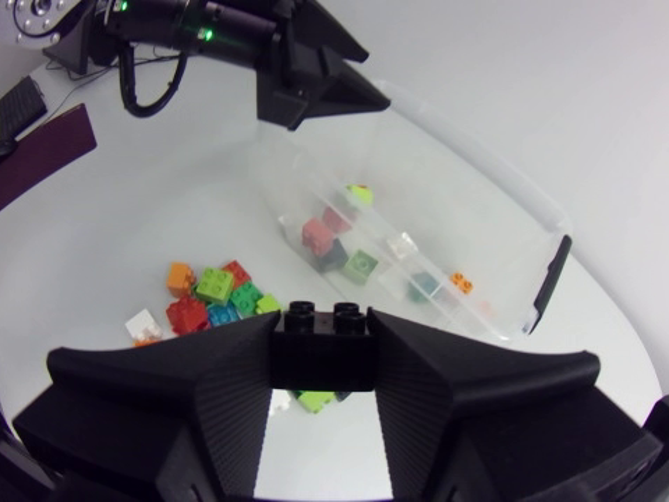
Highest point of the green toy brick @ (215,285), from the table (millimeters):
46
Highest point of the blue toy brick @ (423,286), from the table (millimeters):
172
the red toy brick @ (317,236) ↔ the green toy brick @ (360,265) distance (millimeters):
62
